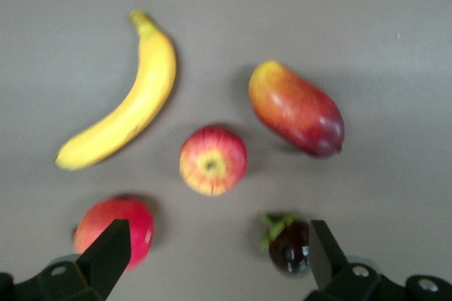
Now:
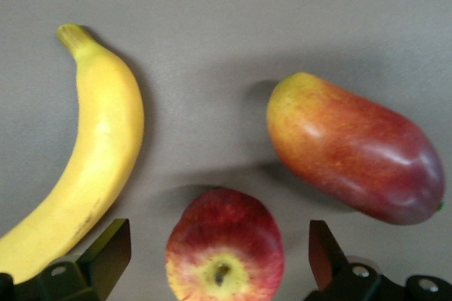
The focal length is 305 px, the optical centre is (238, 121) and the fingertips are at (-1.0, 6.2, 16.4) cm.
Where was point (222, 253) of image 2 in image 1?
[212, 153]
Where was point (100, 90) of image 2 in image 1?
[153, 54]
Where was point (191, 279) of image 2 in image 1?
[194, 165]
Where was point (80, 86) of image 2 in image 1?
[141, 50]
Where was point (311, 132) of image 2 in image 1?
[272, 95]
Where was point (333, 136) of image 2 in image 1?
[283, 98]
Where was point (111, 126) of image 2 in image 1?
[156, 76]
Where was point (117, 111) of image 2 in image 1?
[161, 68]
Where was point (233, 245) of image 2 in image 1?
[219, 149]
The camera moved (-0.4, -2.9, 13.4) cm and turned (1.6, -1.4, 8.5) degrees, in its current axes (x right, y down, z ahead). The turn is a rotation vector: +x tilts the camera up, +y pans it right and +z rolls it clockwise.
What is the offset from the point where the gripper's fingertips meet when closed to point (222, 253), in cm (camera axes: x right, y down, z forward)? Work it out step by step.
Same point in image 1: (212, 153)
Lens distortion: small
Corrected for the turn = (212, 153) rotated by (-1.6, 1.4, -8.5) degrees = (225, 165)
Shift in y = 165 − 253 = -88 px
Pixels from centre = 165 − 121 = 44 px
Depth = (focal length × move down − pixels from centre × move ahead) ÷ shift = (305 × (-2.9) − 44 × 13.4) ÷ (-88) = (-884.5 − 589.6) ÷ (-88) = -1474.1 ÷ (-88) = 16.8 cm
Right of the camera = (x − centre x) × depth ÷ focal length = (222 − 238) × 16.8 ÷ 305 = -0.9 cm
Down from the camera = (y − centre y) × depth ÷ focal length = (253 − 121) × 16.8 ÷ 305 = 7.3 cm
Offset = (right, down, depth) − fingertips = (-0.9, 7.3, 16.8) − (-1.0, 6.2, 16.4) = (0.1, 1.1, 0.4) cm
Between the fingers? maybe
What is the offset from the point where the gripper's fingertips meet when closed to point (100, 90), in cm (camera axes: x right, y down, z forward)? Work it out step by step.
Same point in image 1: (153, 54)
Lens distortion: small
Corrected for the turn = (153, 54) rotated by (-1.6, 1.4, -8.5) degrees = (153, 76)
Shift in x = 153 − 100 = 53 px
Pixels from centre = 153 − 238 = -85 px
Depth = (focal length × move right − pixels from centre × move ahead) ÷ shift = (305 × (-0.4) − (-85) × 13.4) ÷ 53 = (-122 − (-1139)) ÷ 53 = 1017 ÷ 53 = 19.2 cm
Right of the camera = (x − centre x) × depth ÷ focal length = (100 − 238) × 19.2 ÷ 305 = -8.7 cm
Down from the camera = (y − centre y) × depth ÷ focal length = (90 − 121) × 19.2 ÷ 305 = -2.0 cm
Offset = (right, down, depth) − fingertips = (-8.7, -2.0, 19.2) − (-1.0, 6.2, 16.4) = (-7.7, -8.2, 2.8) cm
Between the fingers? no
